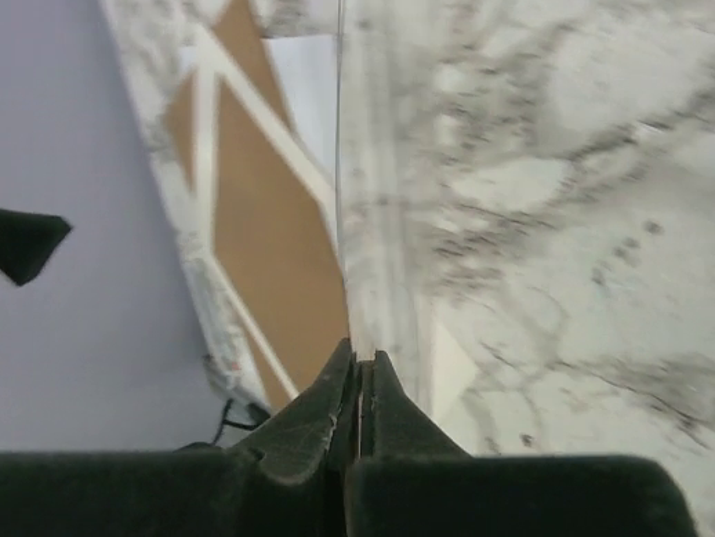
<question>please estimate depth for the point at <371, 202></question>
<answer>36.5 cm</answer>
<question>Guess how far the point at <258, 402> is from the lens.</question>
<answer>74.3 cm</answer>
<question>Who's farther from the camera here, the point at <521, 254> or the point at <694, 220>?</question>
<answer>the point at <521, 254></answer>
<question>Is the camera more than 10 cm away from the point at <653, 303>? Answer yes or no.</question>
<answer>yes</answer>
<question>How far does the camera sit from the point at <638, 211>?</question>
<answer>21.1 cm</answer>
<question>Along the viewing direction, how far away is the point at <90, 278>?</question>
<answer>82.4 cm</answer>
